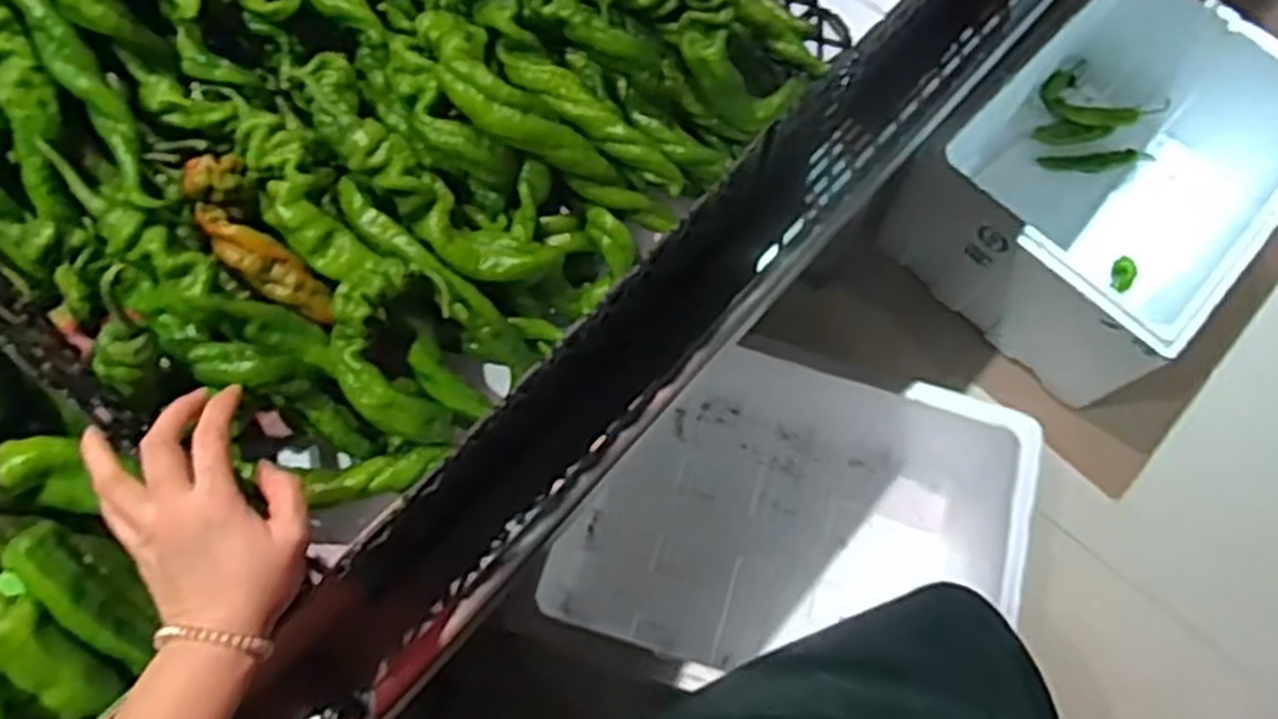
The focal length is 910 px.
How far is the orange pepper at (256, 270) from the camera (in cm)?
56.1
